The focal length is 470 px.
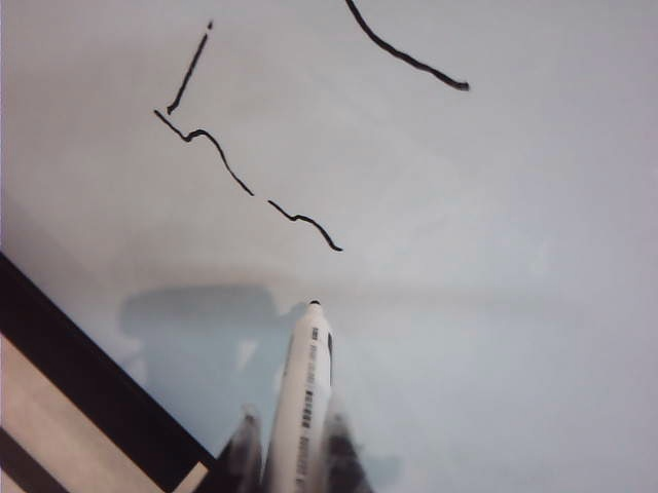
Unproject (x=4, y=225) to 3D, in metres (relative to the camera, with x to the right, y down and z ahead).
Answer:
(-0.222, -0.013, 0.315)

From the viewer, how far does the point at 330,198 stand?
182mm

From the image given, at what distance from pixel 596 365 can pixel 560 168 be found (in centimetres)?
7.0

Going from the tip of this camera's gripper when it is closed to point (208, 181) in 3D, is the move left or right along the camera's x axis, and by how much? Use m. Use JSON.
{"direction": "left", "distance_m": 0.048}

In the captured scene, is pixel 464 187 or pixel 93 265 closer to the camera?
pixel 464 187

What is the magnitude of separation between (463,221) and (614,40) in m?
0.07

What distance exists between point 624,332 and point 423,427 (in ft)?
0.32

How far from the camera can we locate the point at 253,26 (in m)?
0.17

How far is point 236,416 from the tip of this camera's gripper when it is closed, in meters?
0.20

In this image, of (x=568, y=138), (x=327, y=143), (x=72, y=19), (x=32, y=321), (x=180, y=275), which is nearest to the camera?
(x=568, y=138)

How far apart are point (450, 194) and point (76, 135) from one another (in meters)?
0.19

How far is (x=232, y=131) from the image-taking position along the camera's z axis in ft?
0.63

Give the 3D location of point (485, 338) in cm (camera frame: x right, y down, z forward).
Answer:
(5.6, 3.5, 17.5)

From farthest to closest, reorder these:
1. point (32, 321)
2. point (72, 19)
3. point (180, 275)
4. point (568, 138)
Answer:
1. point (32, 321)
2. point (180, 275)
3. point (72, 19)
4. point (568, 138)

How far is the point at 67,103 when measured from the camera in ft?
0.76

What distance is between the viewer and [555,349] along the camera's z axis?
0.16 metres

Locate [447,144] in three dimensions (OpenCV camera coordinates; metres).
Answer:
(0.037, -0.033, 0.152)

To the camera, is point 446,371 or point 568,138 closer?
point 568,138

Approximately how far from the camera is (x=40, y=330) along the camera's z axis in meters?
0.32

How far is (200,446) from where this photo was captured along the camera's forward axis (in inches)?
12.28

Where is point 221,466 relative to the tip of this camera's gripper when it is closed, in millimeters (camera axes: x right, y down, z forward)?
(-11, 1, -14)

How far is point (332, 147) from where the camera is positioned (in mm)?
173

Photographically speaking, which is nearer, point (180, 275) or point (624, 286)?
point (624, 286)

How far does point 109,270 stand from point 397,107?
20.5cm

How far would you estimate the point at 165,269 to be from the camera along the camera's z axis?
0.824 feet

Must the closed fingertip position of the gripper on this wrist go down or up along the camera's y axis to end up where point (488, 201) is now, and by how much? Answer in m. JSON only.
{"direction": "up", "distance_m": 0.051}

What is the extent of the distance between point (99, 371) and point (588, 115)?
31.9 centimetres
